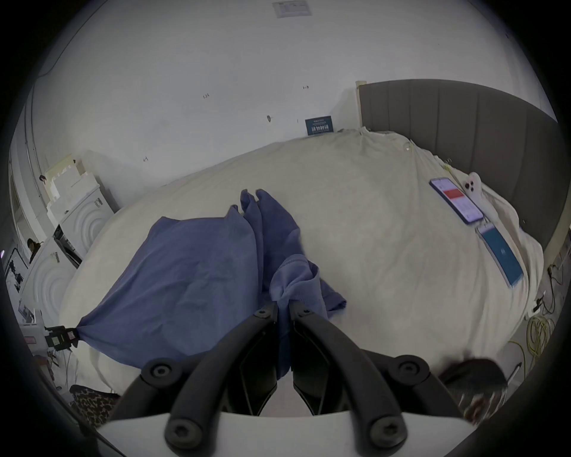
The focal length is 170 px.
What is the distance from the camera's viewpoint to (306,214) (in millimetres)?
350

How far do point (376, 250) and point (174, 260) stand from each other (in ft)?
1.290

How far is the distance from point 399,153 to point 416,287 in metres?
0.492

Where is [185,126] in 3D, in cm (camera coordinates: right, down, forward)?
(-66.8, -68.3, 86.4)

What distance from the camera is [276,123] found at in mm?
941

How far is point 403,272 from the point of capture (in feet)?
0.672

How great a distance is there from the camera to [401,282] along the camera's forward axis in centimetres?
19.5

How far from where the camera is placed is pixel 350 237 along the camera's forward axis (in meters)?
0.279

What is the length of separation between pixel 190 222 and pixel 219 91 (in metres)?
0.926

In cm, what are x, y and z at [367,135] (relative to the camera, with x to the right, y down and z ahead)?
(39.3, -45.1, 67.1)

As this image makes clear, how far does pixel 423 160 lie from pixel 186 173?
136.5 cm

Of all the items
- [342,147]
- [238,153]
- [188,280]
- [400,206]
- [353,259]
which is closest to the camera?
[353,259]

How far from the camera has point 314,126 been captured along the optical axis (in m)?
0.970

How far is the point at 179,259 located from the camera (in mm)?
313

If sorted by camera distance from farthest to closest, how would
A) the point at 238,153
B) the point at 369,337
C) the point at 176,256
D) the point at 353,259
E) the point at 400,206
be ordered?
the point at 238,153 → the point at 176,256 → the point at 400,206 → the point at 353,259 → the point at 369,337

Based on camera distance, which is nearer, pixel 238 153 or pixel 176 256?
pixel 176 256

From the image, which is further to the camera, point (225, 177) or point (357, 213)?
point (225, 177)

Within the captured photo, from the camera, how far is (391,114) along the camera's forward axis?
0.557 meters

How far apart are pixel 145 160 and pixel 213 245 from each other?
1256 millimetres

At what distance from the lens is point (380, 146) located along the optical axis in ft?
1.784

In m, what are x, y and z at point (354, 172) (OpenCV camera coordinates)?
(0.192, -0.158, 0.435)

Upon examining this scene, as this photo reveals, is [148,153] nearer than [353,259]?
No

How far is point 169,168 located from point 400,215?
1.388m
